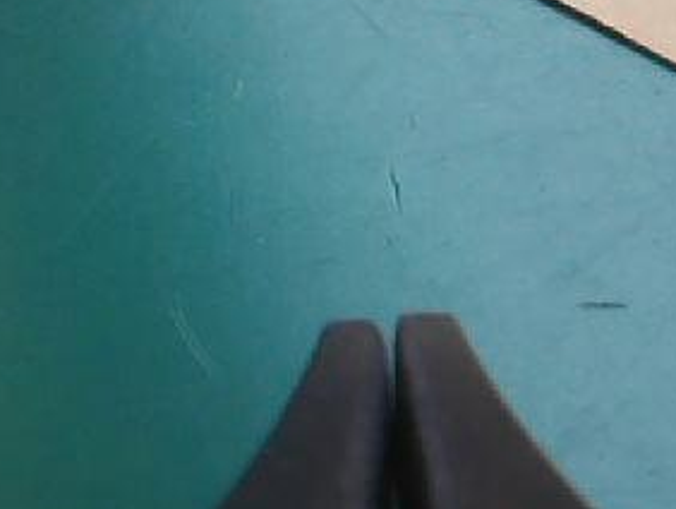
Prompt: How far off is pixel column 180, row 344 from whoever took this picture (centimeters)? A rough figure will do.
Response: Roughly 26 centimeters.

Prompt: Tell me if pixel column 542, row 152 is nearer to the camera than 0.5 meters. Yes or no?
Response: Yes.

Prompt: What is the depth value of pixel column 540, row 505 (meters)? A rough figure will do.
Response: Roughly 0.08 meters.

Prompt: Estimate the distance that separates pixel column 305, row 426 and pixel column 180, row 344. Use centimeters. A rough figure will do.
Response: Roughly 16 centimeters.

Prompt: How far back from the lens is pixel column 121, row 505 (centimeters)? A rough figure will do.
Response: Roughly 25 centimeters.

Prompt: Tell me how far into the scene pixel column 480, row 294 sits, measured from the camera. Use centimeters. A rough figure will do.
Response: Roughly 25 centimeters.

